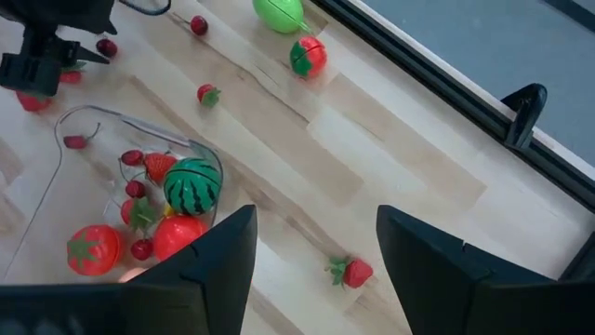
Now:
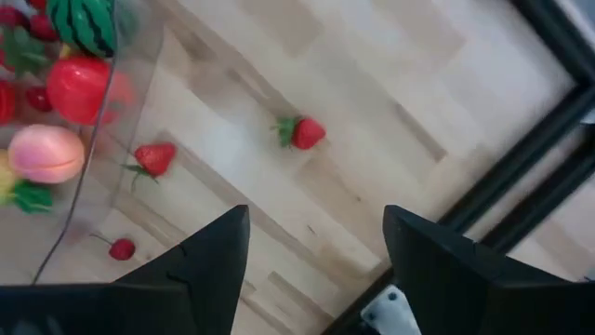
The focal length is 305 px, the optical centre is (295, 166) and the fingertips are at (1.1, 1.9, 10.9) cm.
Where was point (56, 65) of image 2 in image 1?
[163, 223]
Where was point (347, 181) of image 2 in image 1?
[393, 315]
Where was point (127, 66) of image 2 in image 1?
[210, 218]
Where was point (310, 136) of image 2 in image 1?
[360, 275]
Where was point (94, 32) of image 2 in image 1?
[195, 200]
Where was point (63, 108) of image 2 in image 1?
[163, 257]
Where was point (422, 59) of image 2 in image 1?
[450, 203]
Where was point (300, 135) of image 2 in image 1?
[351, 274]
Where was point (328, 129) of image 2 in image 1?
[375, 268]
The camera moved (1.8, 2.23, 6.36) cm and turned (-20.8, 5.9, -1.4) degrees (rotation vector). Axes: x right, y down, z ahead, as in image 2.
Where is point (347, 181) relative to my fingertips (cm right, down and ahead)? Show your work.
Match in image 1: (393, 315)
Lens distortion: small, but the point shifts too little to triangulate reliably
Depth ~ 31.8 cm
Right of the camera = (x - centre x) * depth / focal length = (347 - 295) * 31.8 / 305 = 5.4 cm
Down from the camera = (y - centre y) * depth / focal length = (181 - 166) * 31.8 / 305 = 1.6 cm
Offset = (right, down, depth) - fingertips = (5.4, 1.6, 31.8) - (1.1, 1.9, 10.9) = (4.3, -0.3, 20.9) cm
Is that point where the fingertips would close? no
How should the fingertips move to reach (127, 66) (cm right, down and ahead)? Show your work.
Match in image 1: (210, 218)
Lens distortion: small
Without the rotation = (210, 218) rotated by (20.8, -5.9, 1.4) degrees = (174, 103)
Parallax in x = 174 - 127 = 47 px
Pixels from centre = 174 - 295 = -121 px
Depth = (focal length * move right - pixels from centre * move ahead) / parallax = (305 * 1.8 - (-121) * 6.36) / 47 = (549 - (-769.56)) / 47 = 1318.56 / 47 = 28.1 cm
Right of the camera ~ -15.7 cm
Down from the camera ~ -9.3 cm
Offset = (right, down, depth) - fingertips = (-15.7, -9.3, 28.1) - (1.1, 1.9, 10.9) = (-16.8, -11.2, 17.2) cm
Is that point where the fingertips would close? no
